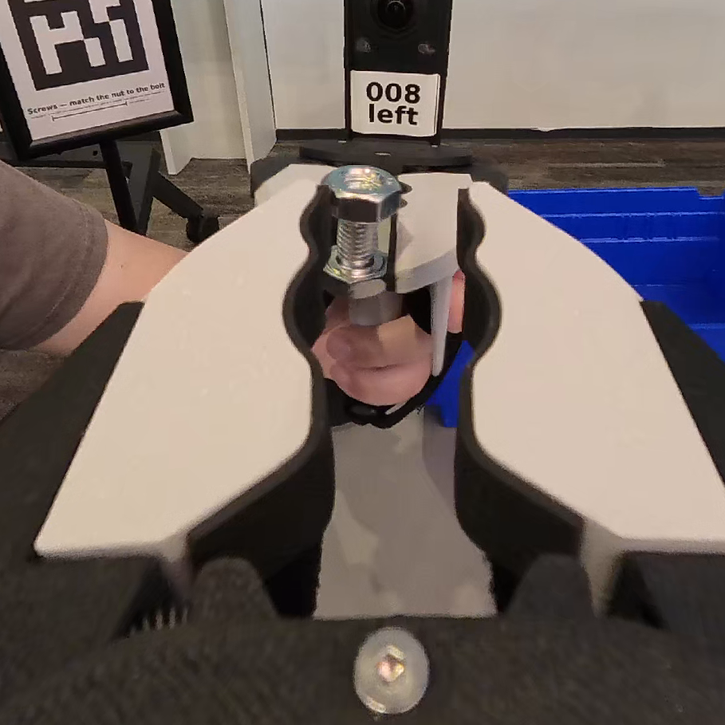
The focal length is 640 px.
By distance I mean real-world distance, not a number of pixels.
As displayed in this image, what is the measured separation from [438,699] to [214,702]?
0.055 ft

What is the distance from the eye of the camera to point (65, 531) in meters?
0.07

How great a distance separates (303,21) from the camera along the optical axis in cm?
261.5

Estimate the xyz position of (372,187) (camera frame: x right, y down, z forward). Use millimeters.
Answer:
(3, -42, 142)

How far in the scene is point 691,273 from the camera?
600 millimetres

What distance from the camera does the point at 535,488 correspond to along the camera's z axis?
0.07m

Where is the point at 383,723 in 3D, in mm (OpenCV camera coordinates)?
(2, 25, 55)

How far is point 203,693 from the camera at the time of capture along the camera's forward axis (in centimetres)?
5.7

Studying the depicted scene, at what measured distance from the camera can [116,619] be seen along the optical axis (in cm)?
6.5

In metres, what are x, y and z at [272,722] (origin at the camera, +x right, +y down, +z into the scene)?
(-0.006, 0.025, 0.055)

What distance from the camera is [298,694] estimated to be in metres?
0.06

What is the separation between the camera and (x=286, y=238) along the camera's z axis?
0.352 feet

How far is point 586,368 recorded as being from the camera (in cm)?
8.3
